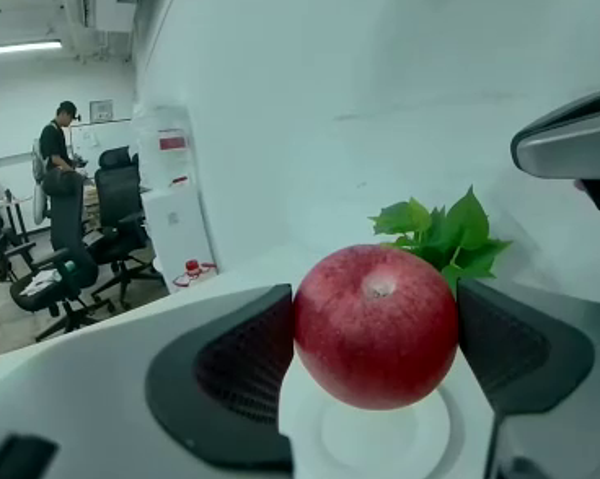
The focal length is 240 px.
Q: I need to know which is nearer the camera, the spot at 149,166 or the spot at 475,111.
A: the spot at 475,111
Q: In terms of distance from the camera, by what margin does the spot at 369,180 exceed the spot at 494,158? Answer in inches. A rough figure will do. Write numbers in words.
A: seven inches
Q: Nearer to camera: the spot at 220,243, or the spot at 361,160?
A: the spot at 361,160
Q: What's the length of the vector from the spot at 320,80 to the spot at 475,111? Answer in inches. A rough figure will do. Write numbers in words.
A: thirteen inches
Q: depth of the spot at 320,80
Answer in inches. A rough figure will do. Write numbers in words.
A: seventeen inches
